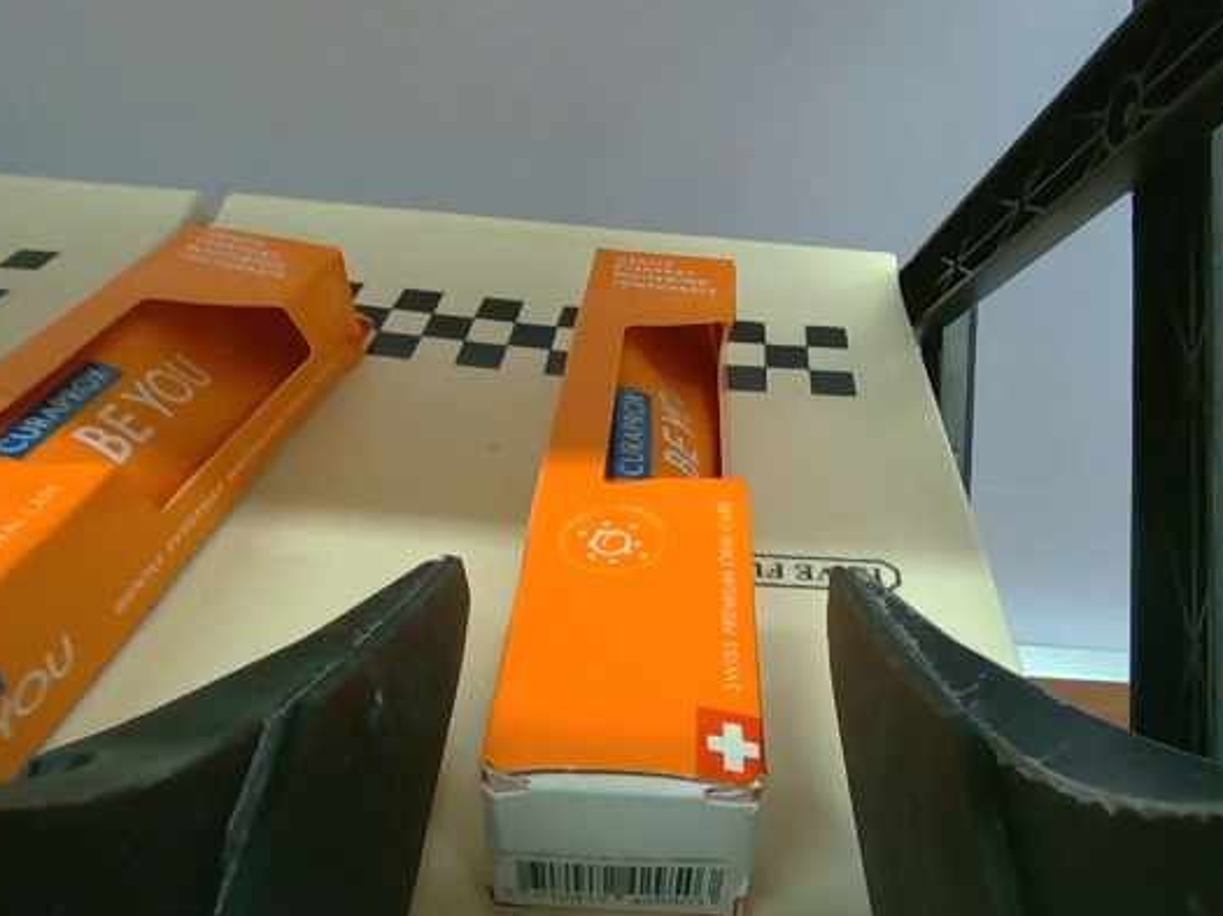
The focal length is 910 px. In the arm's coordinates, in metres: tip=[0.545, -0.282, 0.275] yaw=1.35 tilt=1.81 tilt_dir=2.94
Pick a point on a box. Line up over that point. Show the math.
Box: pixel (625, 770)
Spot straight below the gripper: (645, 595)
Error right in the image ~ -0.002 m
Error up in the image ~ -0.040 m
Image right, in the arm's axes = (cos(yaw), sin(yaw)) = (cos(1.35), sin(1.35)) = (0.219, 0.976)
Image up, in the arm's axes = (-sin(yaw), cos(yaw)) = (-0.976, 0.219)
Move = error right * image right + error up * image up = -0.002 * (0.219, 0.976) + (-0.040) * (-0.976, 0.219) = (0.039, -0.011) m
Goal = tip + move = (0.545, -0.282) + (0.039, -0.011) = (0.584, -0.293) m
Distance to move = sqrt(0.039**2 + (-0.011)**2) = 0.041 m
Lined up before moving (within 0.02 m)? 0.041 >= 0.02, so no
